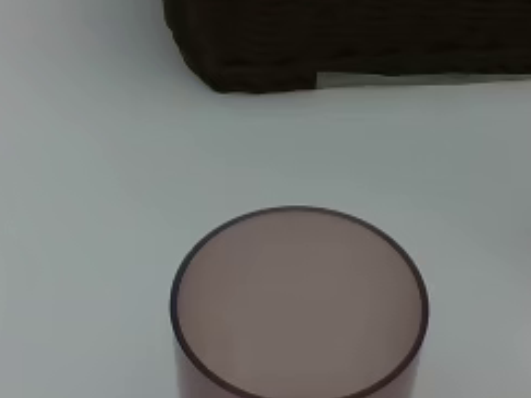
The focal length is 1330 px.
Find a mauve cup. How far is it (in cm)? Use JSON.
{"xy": [300, 309], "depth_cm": 40.0}
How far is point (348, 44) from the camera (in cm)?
53.2
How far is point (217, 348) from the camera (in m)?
0.395
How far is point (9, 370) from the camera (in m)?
0.458
